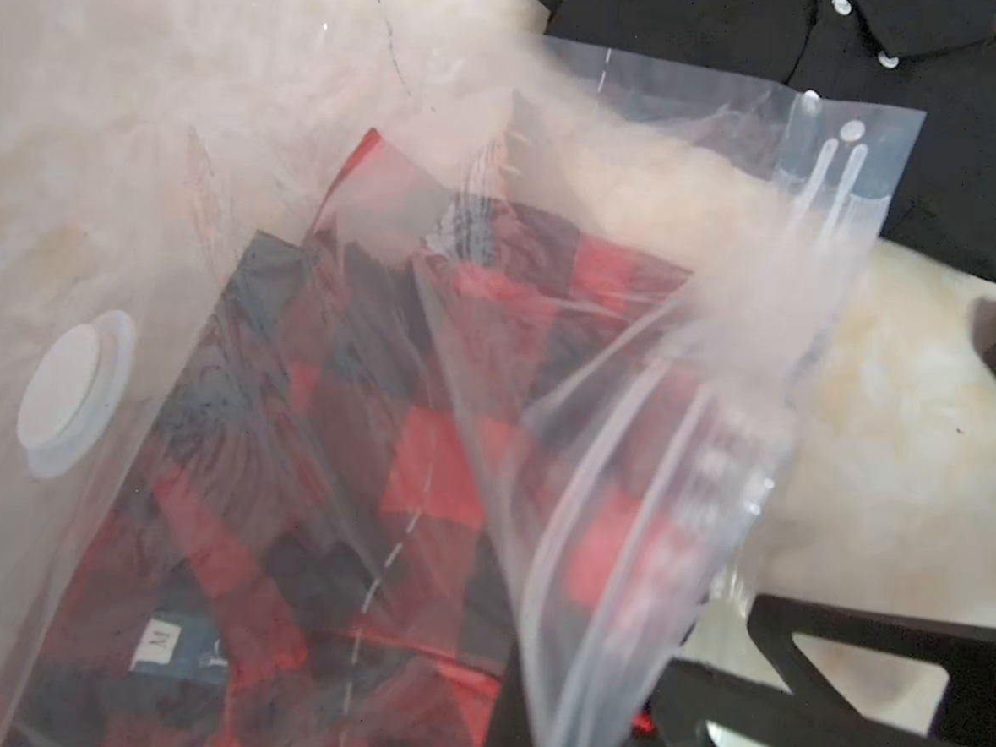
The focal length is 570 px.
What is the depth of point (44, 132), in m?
0.24
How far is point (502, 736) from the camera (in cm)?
6.7
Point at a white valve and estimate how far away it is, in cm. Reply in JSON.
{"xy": [74, 389], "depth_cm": 20.9}
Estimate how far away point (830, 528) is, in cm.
24.6
